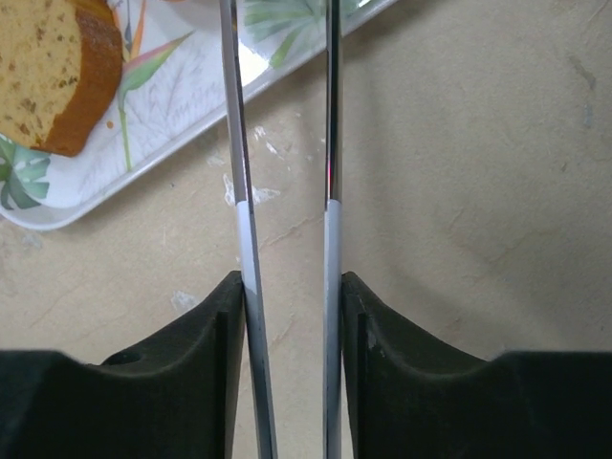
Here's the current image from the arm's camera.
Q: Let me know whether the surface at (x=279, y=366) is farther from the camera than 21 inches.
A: No
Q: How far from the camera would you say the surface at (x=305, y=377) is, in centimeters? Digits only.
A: 21.6
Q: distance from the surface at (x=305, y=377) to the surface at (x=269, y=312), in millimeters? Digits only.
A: 39
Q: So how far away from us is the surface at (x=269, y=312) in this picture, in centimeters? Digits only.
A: 21.7
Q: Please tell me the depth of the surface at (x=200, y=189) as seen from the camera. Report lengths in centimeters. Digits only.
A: 21.9
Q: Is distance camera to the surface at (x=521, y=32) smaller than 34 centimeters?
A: Yes
